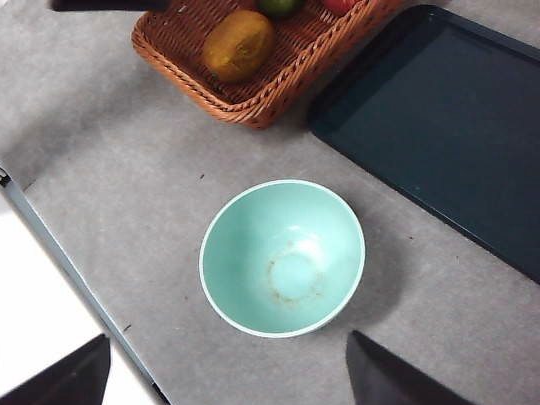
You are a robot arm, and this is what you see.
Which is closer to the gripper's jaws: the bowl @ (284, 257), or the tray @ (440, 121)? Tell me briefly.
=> Looks like the bowl.
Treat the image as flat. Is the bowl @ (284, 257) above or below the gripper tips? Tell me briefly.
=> The bowl @ (284, 257) appears above the gripper tips in the image.
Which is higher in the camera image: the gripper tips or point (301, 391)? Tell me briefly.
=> The gripper tips are higher in the camera image.
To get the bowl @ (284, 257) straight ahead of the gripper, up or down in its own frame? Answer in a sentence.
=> Move the gripper down.
